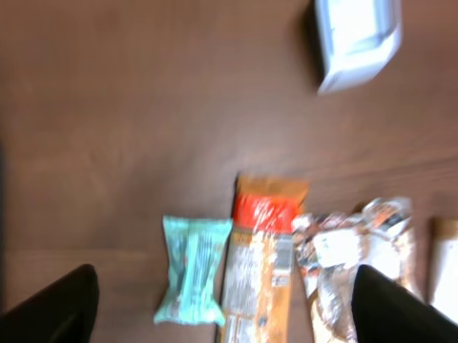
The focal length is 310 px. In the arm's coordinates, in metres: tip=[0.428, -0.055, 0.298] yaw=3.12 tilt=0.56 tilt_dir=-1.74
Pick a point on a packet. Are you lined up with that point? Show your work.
Packet: pixel (196, 236)
Where the gripper would land: (198, 222)
Gap right in the image ≈ -0.003 m
Gap up in the image ≈ -0.016 m
Image right, in the arm's axes = (cos(yaw), sin(yaw)) = (cos(3.12), sin(3.12)) = (-1.000, 0.022)
Image up, in the arm's axes = (-sin(yaw), cos(yaw)) = (-0.022, -1.000)
Move = gap right × image right + gap up × image up = -0.003 × (-1.000, 0.022) + (-0.016) × (-0.022, -1.000) = (0.003, 0.016) m
Goal = tip + move = (0.428, -0.055) + (0.003, 0.016) = (0.431, -0.039) m
Length of the move = √(0.003² + 0.016²) = 0.016 m
Lined up (within 0.02 m)? 0.016 < 0.02, so yes
